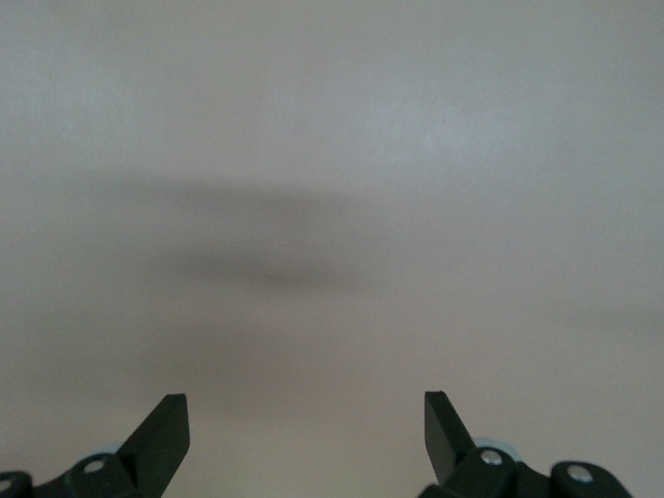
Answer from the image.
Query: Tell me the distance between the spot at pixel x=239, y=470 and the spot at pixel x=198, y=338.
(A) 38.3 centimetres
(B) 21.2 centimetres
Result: (B)
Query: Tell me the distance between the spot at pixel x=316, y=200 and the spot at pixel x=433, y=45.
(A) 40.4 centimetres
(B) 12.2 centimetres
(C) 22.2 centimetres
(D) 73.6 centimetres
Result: (C)
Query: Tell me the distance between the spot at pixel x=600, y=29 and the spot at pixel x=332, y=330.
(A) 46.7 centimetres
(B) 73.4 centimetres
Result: (A)
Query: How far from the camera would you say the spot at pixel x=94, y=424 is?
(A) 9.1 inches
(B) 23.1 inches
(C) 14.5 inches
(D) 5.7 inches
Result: (B)
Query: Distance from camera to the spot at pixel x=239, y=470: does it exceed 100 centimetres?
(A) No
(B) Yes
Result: (A)
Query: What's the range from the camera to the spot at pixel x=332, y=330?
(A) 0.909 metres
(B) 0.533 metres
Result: (B)
